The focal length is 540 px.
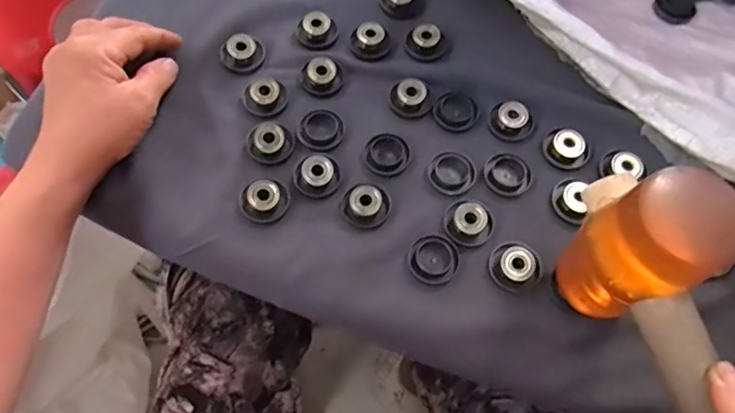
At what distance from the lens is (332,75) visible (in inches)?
16.30

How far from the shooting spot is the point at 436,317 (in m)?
0.346

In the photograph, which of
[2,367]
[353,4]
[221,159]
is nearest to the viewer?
[2,367]

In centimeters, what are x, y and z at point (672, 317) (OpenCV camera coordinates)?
(15.1, 5.5, 26.9)

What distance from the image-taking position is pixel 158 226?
1.200 feet

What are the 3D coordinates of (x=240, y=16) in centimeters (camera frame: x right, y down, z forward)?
(-10.4, -15.7, 44.8)

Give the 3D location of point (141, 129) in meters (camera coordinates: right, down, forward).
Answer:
(-0.152, -0.052, 0.364)

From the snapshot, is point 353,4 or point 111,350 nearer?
point 353,4

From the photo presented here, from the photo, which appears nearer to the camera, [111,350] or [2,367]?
[2,367]

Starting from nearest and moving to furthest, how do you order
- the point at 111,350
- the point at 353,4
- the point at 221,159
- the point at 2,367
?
1. the point at 2,367
2. the point at 221,159
3. the point at 353,4
4. the point at 111,350

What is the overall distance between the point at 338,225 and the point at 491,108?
0.148m

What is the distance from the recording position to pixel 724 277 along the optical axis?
0.358m

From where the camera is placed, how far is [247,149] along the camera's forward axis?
0.395 m

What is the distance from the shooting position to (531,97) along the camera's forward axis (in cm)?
41.7

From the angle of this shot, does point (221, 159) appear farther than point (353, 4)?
No

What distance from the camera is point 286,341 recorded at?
45.4cm

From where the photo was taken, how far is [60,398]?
0.577 metres

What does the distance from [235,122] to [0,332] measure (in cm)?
19.8

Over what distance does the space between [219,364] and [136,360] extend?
284 mm

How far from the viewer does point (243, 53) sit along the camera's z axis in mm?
418

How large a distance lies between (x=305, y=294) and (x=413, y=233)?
84mm

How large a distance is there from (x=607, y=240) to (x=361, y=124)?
7.80 inches

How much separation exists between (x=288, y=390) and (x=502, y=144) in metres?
0.264
